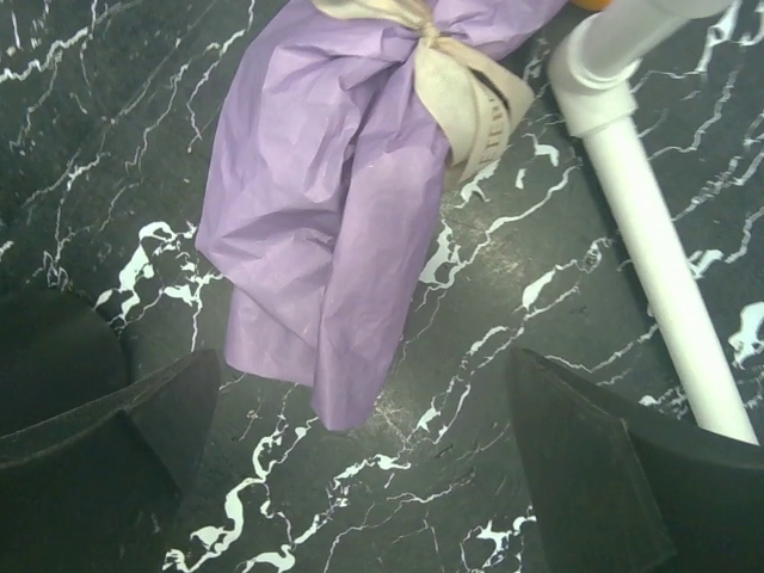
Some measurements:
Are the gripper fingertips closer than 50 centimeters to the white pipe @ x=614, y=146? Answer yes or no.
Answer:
Yes
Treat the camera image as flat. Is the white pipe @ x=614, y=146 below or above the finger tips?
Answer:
Above
